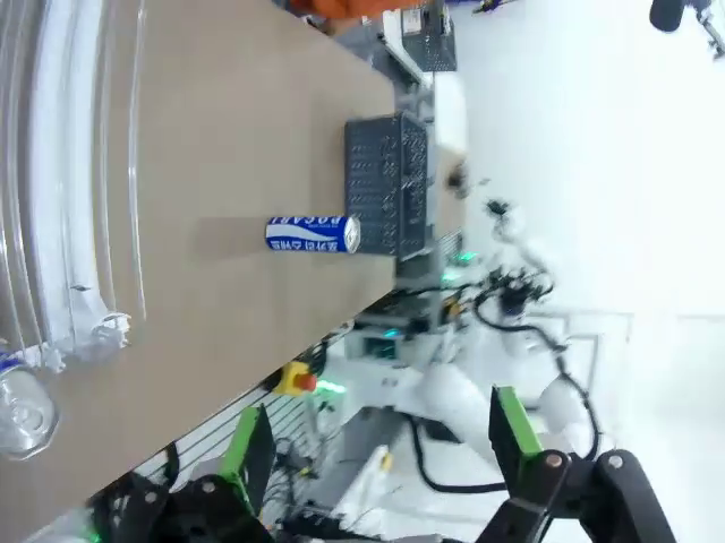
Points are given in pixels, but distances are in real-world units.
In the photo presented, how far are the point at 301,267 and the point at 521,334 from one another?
0.671m

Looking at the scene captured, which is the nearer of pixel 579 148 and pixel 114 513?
pixel 114 513

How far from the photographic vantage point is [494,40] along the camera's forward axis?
11.775 feet

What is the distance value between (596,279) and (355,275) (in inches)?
146.70

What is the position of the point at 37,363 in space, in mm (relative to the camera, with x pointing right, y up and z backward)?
(-284, -60, -265)

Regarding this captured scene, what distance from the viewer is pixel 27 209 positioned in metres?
0.248

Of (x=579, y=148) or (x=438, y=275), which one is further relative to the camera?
(x=579, y=148)

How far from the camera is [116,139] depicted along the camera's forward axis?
329 mm

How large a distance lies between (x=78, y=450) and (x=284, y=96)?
565 millimetres

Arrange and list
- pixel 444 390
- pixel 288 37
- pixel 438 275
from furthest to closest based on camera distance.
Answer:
pixel 438 275
pixel 444 390
pixel 288 37

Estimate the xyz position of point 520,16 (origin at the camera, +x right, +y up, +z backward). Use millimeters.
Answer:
(1575, 2914, -3426)

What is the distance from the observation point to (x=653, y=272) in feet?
11.631

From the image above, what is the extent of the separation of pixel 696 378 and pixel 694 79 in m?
3.244

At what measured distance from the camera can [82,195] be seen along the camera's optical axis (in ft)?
0.980

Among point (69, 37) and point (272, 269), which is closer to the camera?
point (69, 37)

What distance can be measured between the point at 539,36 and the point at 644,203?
2019mm

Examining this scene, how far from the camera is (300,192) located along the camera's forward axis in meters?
0.672

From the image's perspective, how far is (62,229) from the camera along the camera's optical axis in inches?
11.14

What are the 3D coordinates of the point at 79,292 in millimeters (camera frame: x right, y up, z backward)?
(-239, 0, -278)

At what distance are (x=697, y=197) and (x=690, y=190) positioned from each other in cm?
10.6

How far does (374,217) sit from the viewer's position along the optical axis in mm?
805

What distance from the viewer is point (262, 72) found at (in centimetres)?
52.9

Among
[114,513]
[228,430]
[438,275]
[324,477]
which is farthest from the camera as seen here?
[438,275]
